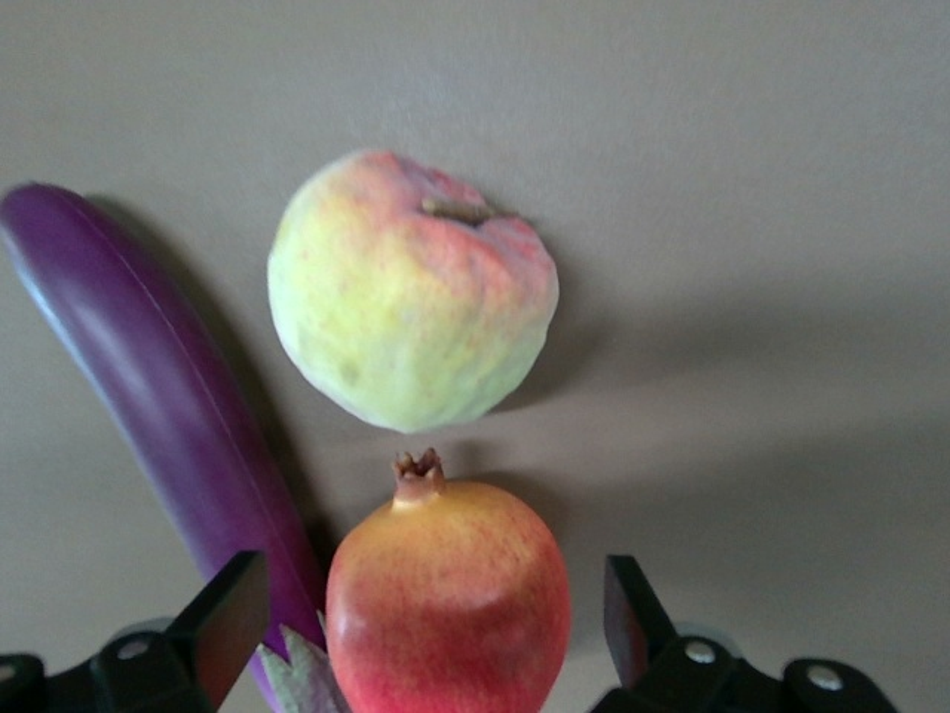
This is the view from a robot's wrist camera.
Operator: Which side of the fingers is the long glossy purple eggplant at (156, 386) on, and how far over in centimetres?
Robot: 9.7 to the left
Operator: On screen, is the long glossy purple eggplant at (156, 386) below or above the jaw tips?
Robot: above
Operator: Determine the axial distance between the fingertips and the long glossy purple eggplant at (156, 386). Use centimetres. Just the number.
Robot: 3.5
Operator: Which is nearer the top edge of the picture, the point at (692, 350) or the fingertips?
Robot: the point at (692, 350)
